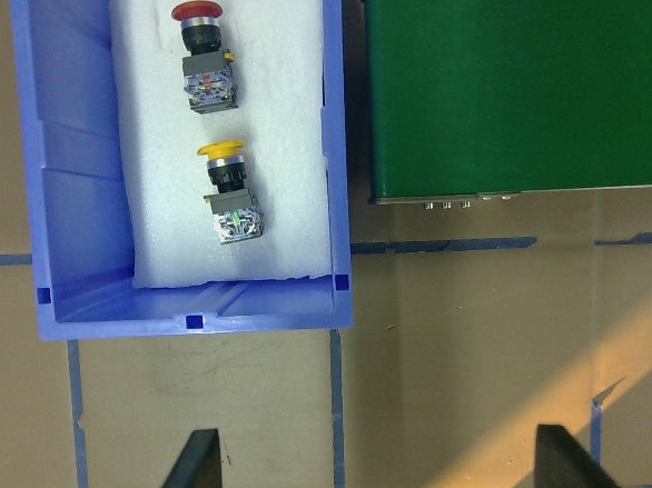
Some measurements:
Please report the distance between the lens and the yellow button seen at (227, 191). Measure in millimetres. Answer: 413 mm
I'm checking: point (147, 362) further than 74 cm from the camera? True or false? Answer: false
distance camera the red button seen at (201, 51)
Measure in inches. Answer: 15.9 in
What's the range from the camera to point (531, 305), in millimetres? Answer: 465 mm
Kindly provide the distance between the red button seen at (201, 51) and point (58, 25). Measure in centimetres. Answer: 9.9 cm
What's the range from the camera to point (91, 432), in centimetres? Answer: 47.6 cm
